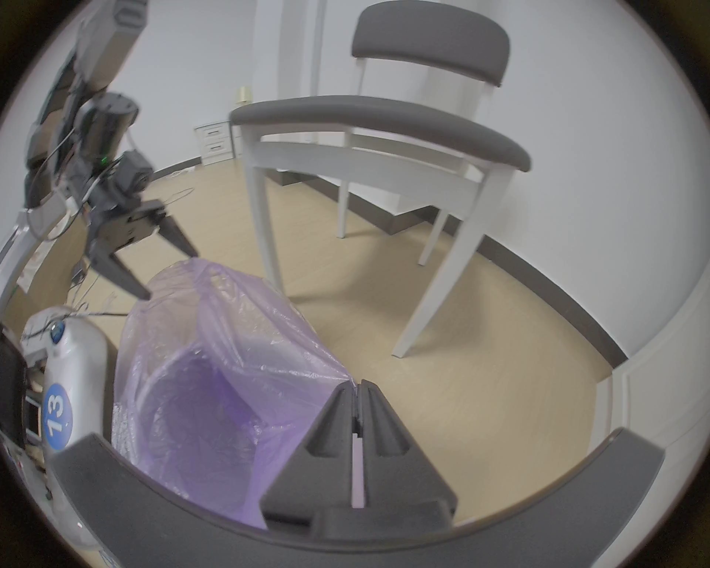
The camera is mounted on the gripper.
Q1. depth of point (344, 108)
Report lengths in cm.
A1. 14.5 centimetres.

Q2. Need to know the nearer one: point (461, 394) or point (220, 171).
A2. Point (461, 394).

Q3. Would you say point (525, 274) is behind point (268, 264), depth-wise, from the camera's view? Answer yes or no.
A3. Yes.

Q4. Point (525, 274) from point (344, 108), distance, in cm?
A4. 91.5 centimetres.

